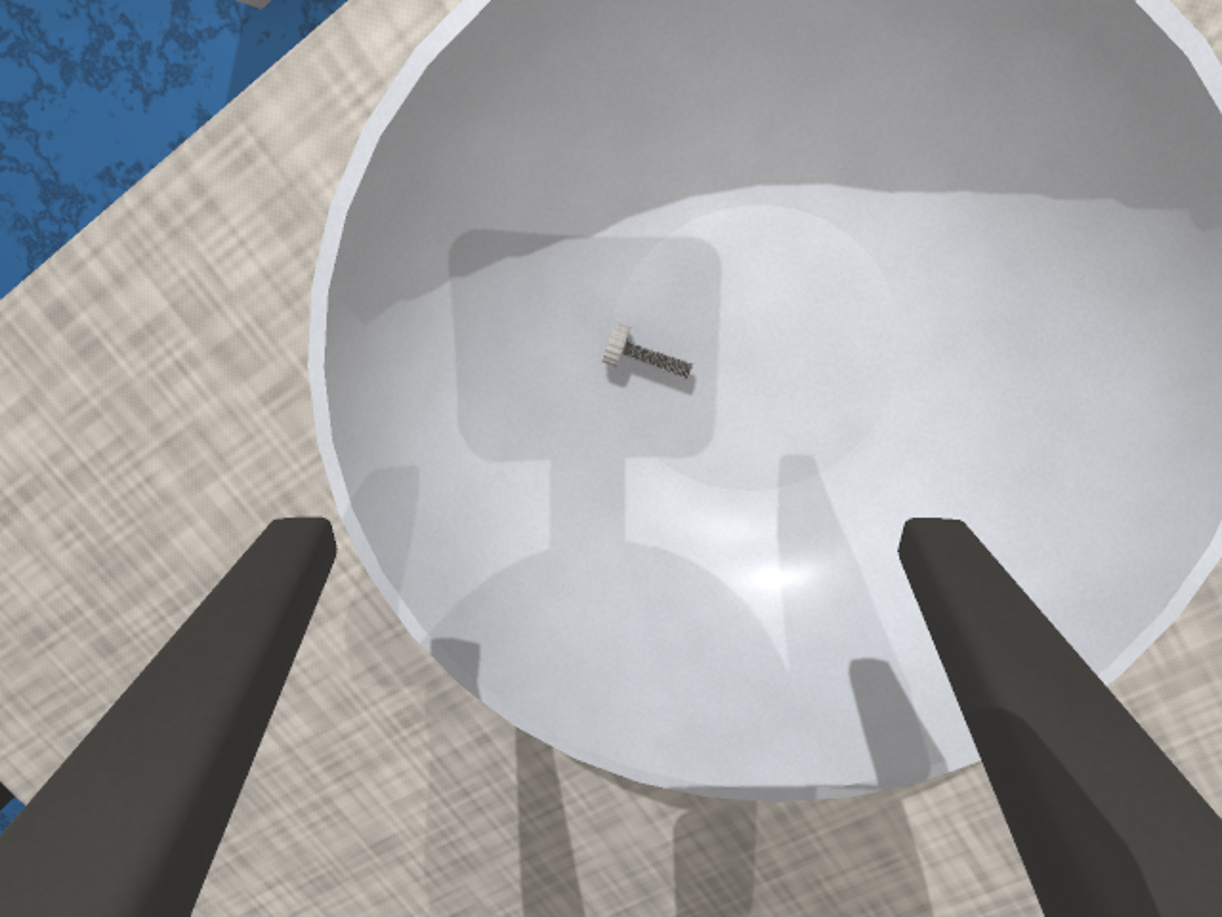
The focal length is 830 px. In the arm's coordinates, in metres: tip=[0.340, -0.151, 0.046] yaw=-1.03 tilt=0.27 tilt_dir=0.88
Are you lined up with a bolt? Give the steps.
Bolt: pixel (640, 352)
Where the gripper would land: (652, 374)
Gap right in the picture ≈ -0.002 m
Gap up in the picture ≈ 0.006 m
Picture right, in the arm's axes = (cos(yaw), sin(yaw)) = (cos(-1.03), sin(-1.03)) = (0.515, -0.857)
Picture up, in the arm's axes = (-sin(yaw), cos(yaw)) = (0.857, 0.515)
Move = gap right · picture right + gap up · picture up = -0.002 · (0.515, -0.857) + 0.006 · (0.857, 0.515) = (0.004, 0.005) m
New position = tip + move = (0.340, -0.151) + (0.004, 0.005) = (0.344, -0.146) m
Distance to move = √(0.004² + 0.005²) = 0.006 m
Lined up (within 0.02 m)? 0.006 < 0.02, so yes
